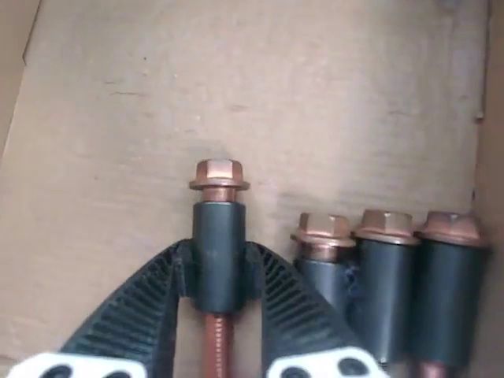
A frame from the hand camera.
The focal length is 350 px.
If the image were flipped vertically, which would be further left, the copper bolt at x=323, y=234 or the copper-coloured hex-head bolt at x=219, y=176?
the copper-coloured hex-head bolt
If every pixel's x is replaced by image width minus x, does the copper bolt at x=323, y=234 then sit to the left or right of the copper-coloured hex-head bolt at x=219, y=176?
left
